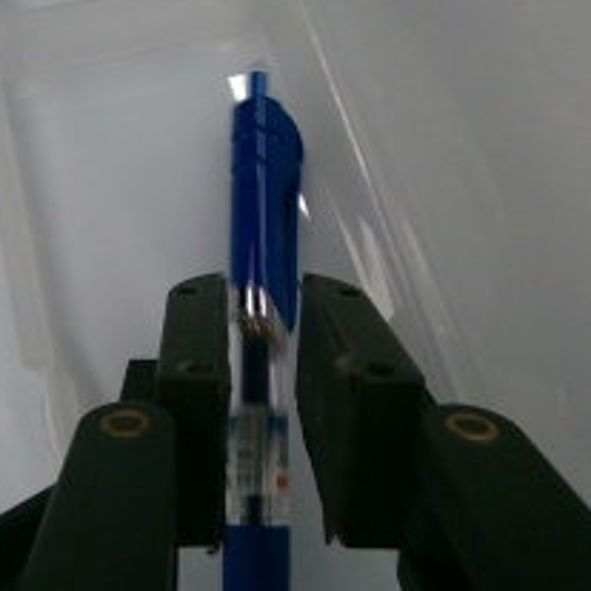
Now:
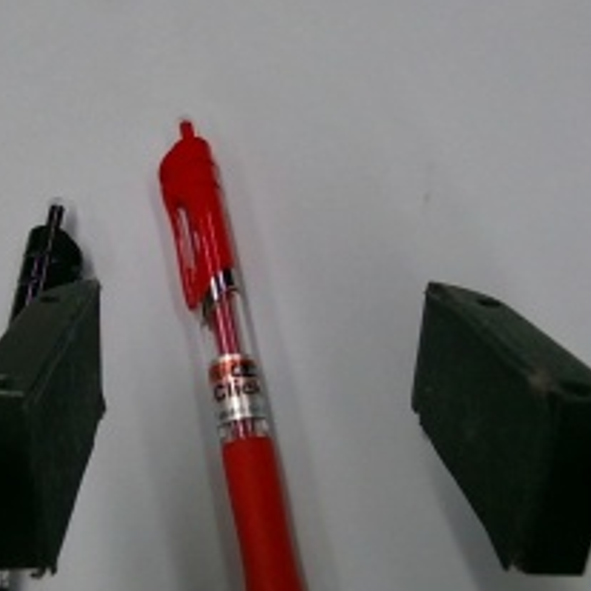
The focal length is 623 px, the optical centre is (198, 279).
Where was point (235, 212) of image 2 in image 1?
out of view
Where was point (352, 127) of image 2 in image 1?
out of view
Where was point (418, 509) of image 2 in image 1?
out of view
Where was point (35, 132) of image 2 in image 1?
out of view
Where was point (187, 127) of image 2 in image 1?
out of view
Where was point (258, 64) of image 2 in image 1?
out of view
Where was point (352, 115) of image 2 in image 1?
out of view
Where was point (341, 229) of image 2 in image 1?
out of view
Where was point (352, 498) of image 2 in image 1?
out of view
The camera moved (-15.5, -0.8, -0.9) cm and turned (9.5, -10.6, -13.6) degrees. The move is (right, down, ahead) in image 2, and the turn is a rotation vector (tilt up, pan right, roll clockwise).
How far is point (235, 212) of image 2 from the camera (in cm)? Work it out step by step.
In image 1: out of view, so can't triangulate
Depth ≈ 17.6 cm
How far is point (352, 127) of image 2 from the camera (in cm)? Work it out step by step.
In image 1: out of view, so can't triangulate
Depth ≈ 18.8 cm
